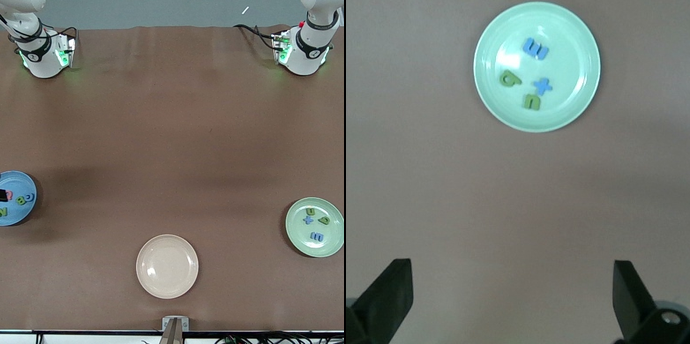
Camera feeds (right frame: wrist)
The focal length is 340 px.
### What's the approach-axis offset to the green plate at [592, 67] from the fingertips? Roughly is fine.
0.39 meters

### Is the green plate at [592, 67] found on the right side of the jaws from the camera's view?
yes

